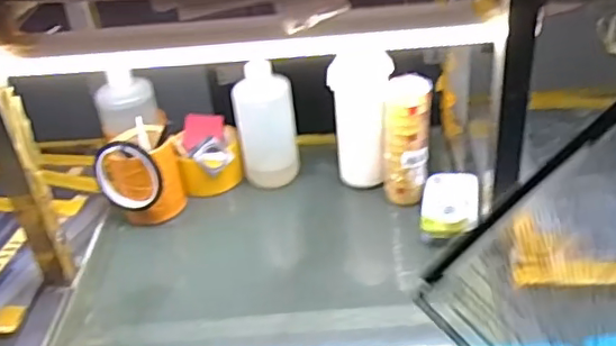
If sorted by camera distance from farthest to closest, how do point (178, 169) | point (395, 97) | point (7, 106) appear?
point (178, 169) > point (395, 97) > point (7, 106)

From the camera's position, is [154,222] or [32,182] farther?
[154,222]

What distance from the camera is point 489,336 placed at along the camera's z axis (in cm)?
31.5

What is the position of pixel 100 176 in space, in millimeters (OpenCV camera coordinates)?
(-253, 5, 781)

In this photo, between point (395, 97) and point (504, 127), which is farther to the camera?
point (395, 97)

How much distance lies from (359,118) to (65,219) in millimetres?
384

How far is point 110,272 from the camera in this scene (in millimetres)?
733

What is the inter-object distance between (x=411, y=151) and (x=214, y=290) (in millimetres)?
279

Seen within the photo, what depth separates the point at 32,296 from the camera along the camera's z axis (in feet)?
2.314

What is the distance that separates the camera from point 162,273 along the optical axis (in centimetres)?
73.4

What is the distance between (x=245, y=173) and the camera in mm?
861

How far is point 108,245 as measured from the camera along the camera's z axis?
0.767m

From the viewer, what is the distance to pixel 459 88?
0.899 metres

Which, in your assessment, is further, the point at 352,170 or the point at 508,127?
the point at 352,170

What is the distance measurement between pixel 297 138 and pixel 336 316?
273 mm

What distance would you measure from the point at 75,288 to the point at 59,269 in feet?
0.093

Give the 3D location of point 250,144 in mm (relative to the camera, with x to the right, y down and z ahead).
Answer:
(-75, -37, 828)

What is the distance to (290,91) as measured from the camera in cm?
80.6

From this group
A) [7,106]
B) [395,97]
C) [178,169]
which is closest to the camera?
[7,106]

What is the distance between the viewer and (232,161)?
83.9 cm

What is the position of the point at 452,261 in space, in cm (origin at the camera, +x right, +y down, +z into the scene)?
(7.6, 4.7, 34.0)

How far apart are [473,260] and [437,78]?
59.1 cm
